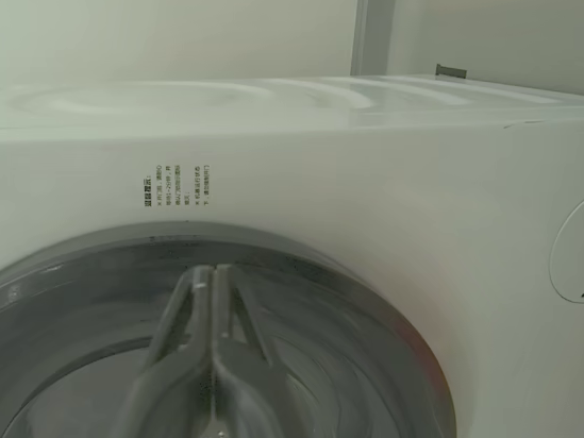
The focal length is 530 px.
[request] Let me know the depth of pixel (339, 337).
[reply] 43.1 cm.
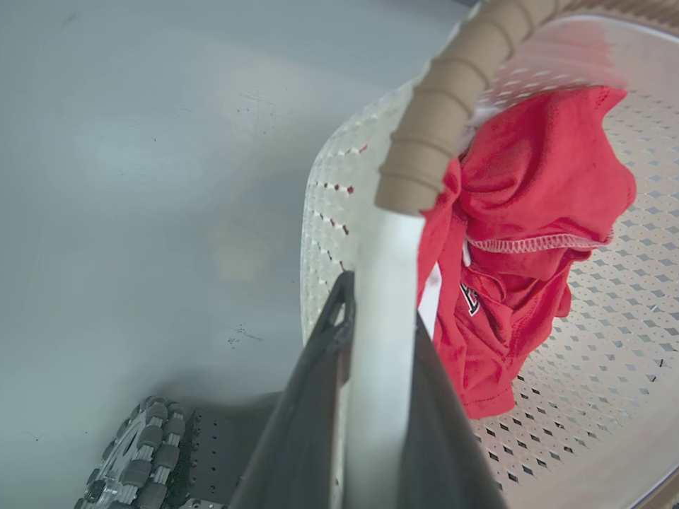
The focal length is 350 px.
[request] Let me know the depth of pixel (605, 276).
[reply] 25.1 cm.
